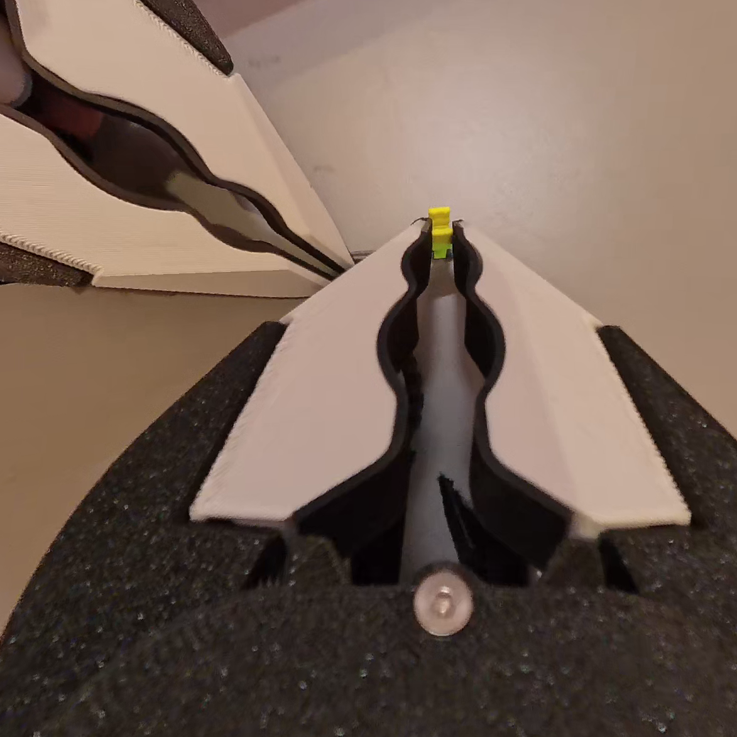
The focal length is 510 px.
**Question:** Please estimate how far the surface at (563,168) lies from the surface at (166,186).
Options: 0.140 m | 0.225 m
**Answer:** 0.140 m

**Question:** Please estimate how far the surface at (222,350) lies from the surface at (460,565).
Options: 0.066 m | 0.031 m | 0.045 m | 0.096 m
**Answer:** 0.096 m

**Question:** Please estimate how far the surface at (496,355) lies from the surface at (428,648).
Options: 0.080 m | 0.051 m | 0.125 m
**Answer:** 0.051 m

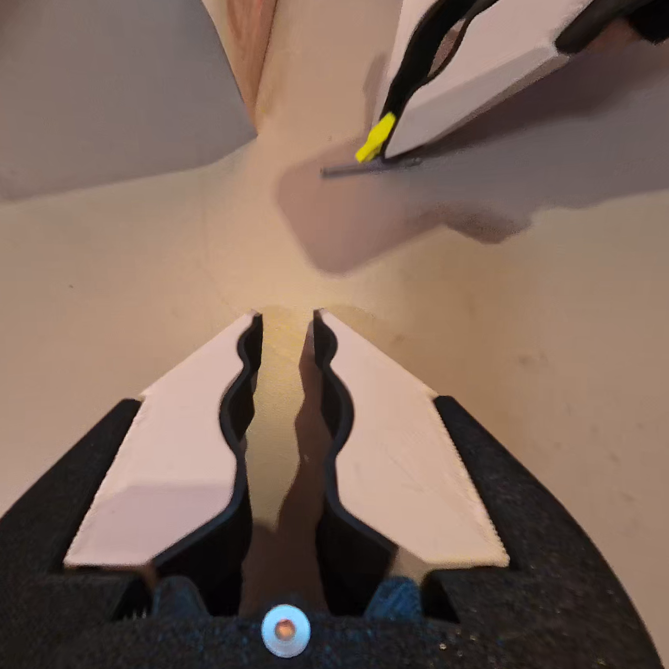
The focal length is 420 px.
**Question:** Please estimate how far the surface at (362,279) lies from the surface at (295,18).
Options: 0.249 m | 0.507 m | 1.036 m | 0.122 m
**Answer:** 0.122 m

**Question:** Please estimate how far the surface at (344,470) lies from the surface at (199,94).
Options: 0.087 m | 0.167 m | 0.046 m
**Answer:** 0.167 m

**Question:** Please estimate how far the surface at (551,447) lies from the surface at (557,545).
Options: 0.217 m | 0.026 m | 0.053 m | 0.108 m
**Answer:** 0.108 m

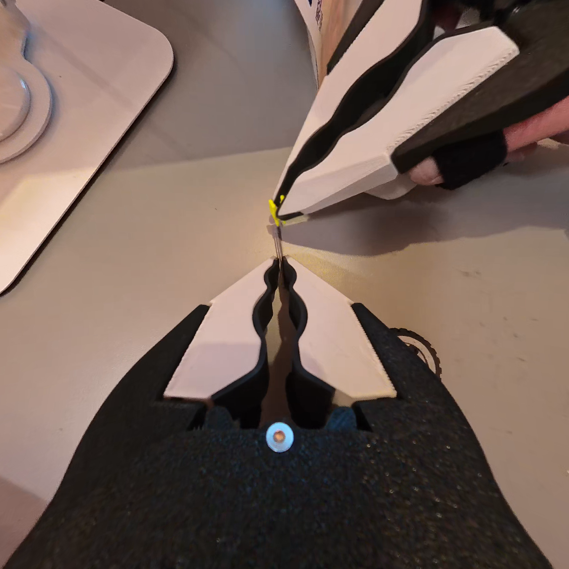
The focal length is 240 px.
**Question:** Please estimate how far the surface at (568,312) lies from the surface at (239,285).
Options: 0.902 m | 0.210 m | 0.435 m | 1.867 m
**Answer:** 0.210 m

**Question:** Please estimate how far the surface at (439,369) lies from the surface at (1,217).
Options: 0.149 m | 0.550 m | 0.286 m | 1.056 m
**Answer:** 0.286 m

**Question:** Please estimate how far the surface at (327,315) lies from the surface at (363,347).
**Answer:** 0.018 m

